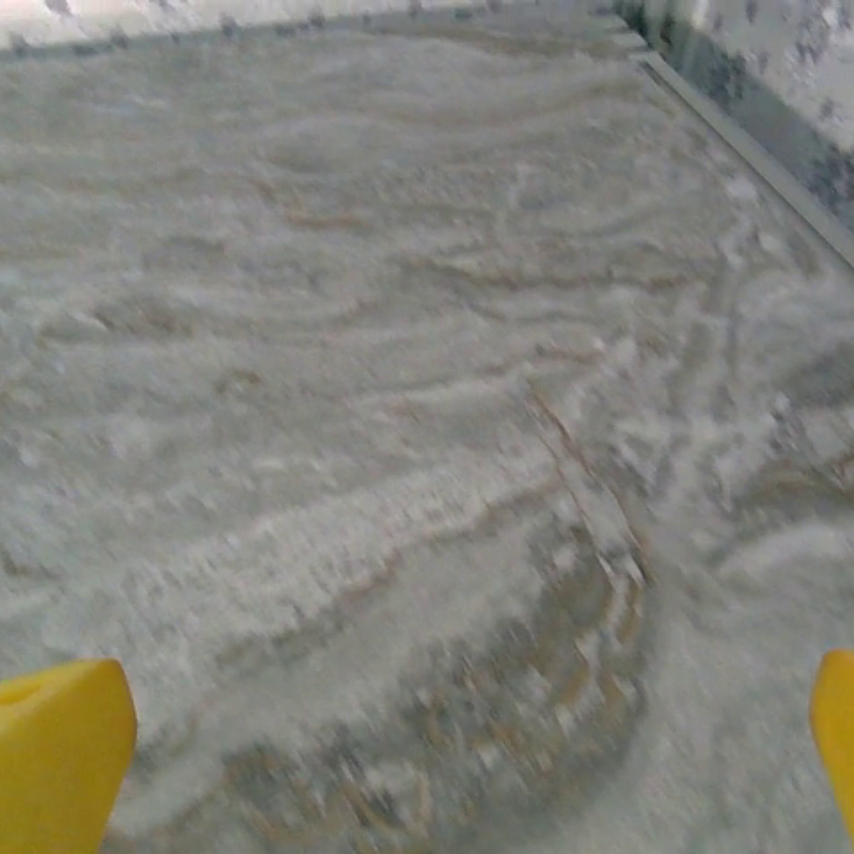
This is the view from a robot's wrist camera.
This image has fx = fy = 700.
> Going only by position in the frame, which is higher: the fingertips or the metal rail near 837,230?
the metal rail near 837,230
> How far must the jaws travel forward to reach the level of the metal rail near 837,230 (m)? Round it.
0.23 metres
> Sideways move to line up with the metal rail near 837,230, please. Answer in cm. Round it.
right 16 centimetres
